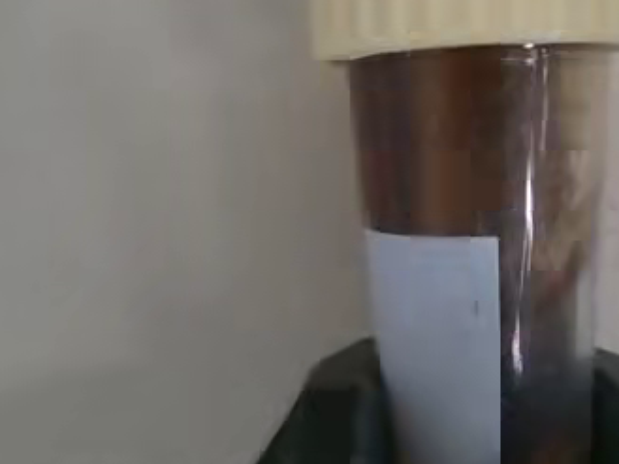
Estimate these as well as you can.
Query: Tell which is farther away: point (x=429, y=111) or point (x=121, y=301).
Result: Point (x=121, y=301)
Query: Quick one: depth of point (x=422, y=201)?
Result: 71 millimeters
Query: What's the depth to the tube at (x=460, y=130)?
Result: 69 millimeters
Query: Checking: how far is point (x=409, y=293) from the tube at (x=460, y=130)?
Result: 16 millimeters
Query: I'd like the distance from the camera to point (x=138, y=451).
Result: 107 millimeters
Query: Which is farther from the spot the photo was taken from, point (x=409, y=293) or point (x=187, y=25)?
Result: Point (x=187, y=25)
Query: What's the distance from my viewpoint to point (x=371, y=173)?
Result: 76 millimeters
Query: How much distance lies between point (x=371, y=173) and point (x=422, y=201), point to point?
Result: 7 millimeters
